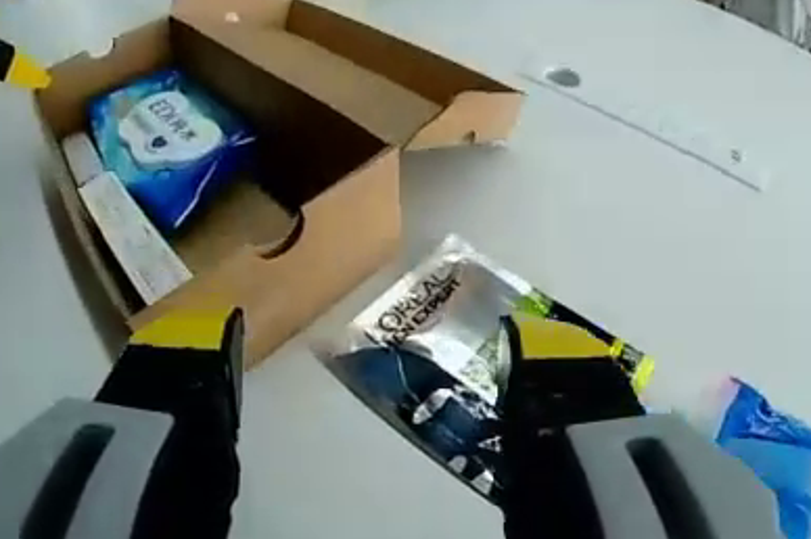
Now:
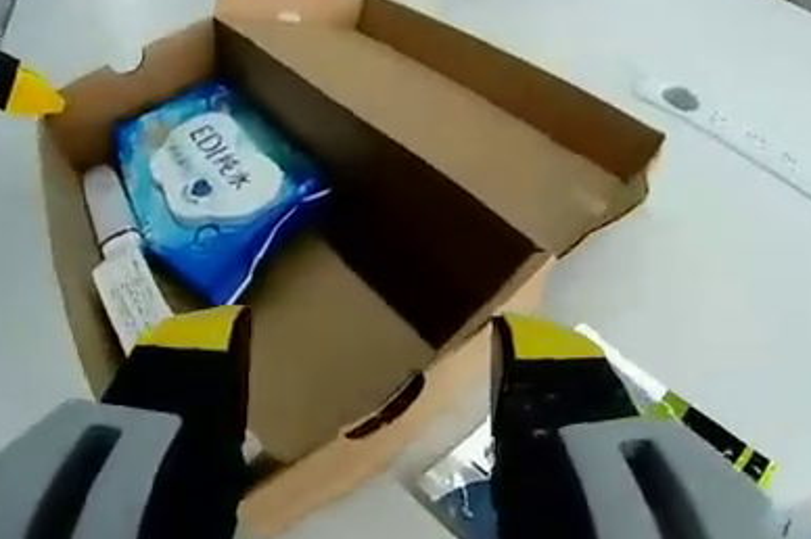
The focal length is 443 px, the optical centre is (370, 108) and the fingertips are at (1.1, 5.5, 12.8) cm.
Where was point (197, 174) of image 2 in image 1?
[155, 133]
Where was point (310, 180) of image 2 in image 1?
[241, 131]
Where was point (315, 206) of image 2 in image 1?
[244, 150]
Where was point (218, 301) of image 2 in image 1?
[170, 222]
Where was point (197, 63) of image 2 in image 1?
[156, 52]
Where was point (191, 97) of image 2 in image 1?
[150, 79]
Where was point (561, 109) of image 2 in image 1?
[443, 81]
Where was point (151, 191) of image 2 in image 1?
[118, 148]
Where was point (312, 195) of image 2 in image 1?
[241, 141]
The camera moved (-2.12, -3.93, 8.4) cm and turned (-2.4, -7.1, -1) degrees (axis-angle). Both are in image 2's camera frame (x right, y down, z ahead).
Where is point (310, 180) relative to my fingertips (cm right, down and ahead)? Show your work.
In image 1: (241, 131)
Lens distortion: small
With the camera's turn undone = (241, 131) rotated by (2.4, 7.1, 1) degrees = (299, 110)
Parallax in y = 110 − 180 = -70 px
Pixels from centre = 110 − 108 = 2 px
Depth = (focal length × move down − pixels from centre × move ahead) / parallax = (443 × (-3.93) − 2 × 8.4) / (-70) = (-1740.99 − 16.8) / (-70) = -1757.79 / (-70) = 25.1 cm
Right of the camera = (x − centre x) × depth / focal length = (310 − 370) × 25.1 / 443 = -3.4 cm
Down from the camera = (y − centre y) × depth / focal length = (180 − 108) × 25.1 / 443 = 4.1 cm
Offset = (right, down, depth) − fingertips = (-3.4, 4.1, 25.1) − (1.1, 5.5, 12.8) = (-4.5, -1.4, 12.3) cm
Between the fingers? no
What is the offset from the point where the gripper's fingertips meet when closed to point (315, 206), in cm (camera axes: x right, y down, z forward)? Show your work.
In image 1: (244, 150)
Lens distortion: small
With the camera's turn undone = (244, 150) rotated by (2.4, 7.1, 1) degrees = (301, 129)
Parallax in y = 129 − 206 = -77 px
Pixels from centre = 129 − 108 = 21 px
Depth = (focal length × move down − pixels from centre × move ahead) / parallax = (443 × (-3.93) − 21 × 8.4) / (-77) = (-1740.99 − 176.4) / (-77) = -1917.39 / (-77) = 24.9 cm
Right of the camera = (x − centre x) × depth / focal length = (315 − 370) × 24.9 / 443 = -3.1 cm
Down from the camera = (y − centre y) × depth / focal length = (206 − 108) × 24.9 / 443 = 5.5 cm
Offset = (right, down, depth) − fingertips = (-3.1, 5.5, 24.9) − (1.1, 5.5, 12.8) = (-4.2, 0.0, 12.1) cm
Between the fingers? no
